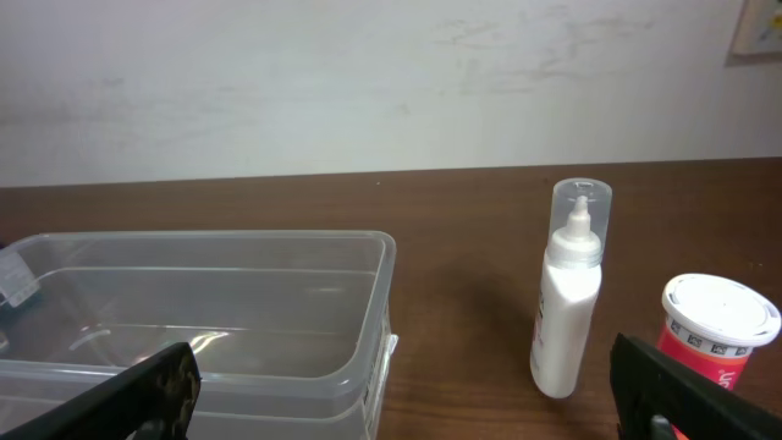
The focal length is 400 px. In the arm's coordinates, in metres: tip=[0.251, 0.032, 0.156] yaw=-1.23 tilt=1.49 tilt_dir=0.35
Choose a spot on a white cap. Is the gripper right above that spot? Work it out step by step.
White cap: at (712, 304)
Spot straight below the gripper: below the picture
Offset right in the picture ≈ 0.150 m
Offset up in the picture ≈ 0.078 m
Picture right, in the arm's axes = (cos(yaw), sin(yaw)) = (cos(-1.23), sin(-1.23)) = (0.334, -0.942)
Picture up, in the arm's axes = (-sin(yaw), cos(yaw)) = (0.942, 0.334)
Move = offset right × picture right + offset up × picture up = 0.150 × (0.334, -0.942) + 0.078 × (0.942, 0.334) = (0.124, -0.115) m
New position = tip + move = (0.251, 0.032) + (0.124, -0.115) = (0.375, -0.083) m
Length of the move = √(0.124² + (-0.115)²) = 0.169 m
Lined up (within 0.02 m)? 0.169 ≥ 0.02, so no
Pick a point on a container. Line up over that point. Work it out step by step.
Container: at (270, 297)
Spot straight below the gripper: below the picture
Offset right in the picture ≈ -0.108 m
Offset up in the picture ≈ 0.180 m
Picture right, in the arm's axes = (cos(yaw), sin(yaw)) = (cos(-1.23), sin(-1.23)) = (0.334, -0.942)
Picture up, in the arm's axes = (-sin(yaw), cos(yaw)) = (0.942, 0.334)
Move = offset right × picture right + offset up × picture up = -0.108 × (0.334, -0.942) + 0.180 × (0.942, 0.334) = (0.133, 0.162) m
New position = tip + move = (0.251, 0.032) + (0.133, 0.162) = (0.384, 0.194) m
Length of the move = √(0.133² + 0.162²) = 0.210 m
Lined up before the move (within 0.02 m)? 0.210 ≥ 0.02, so no
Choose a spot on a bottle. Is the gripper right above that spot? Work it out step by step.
Bottle: at (571, 279)
Spot straight below the gripper: below the picture
Offset right in the picture ≈ 0.096 m
Offset up in the picture ≈ 0.111 m
Picture right, in the arm's axes = (cos(yaw), sin(yaw)) = (cos(-1.23), sin(-1.23)) = (0.334, -0.942)
Picture up, in the arm's axes = (-sin(yaw), cos(yaw)) = (0.942, 0.334)
Move = offset right × picture right + offset up × picture up = 0.096 × (0.334, -0.942) + 0.111 × (0.942, 0.334) = (0.137, -0.053) m
New position = tip + move = (0.251, 0.032) + (0.137, -0.053) = (0.388, -0.021) m
Length of the move = √(0.137² + (-0.053)²) = 0.147 m
Lined up (within 0.02 m)? 0.147 ≥ 0.02, so no
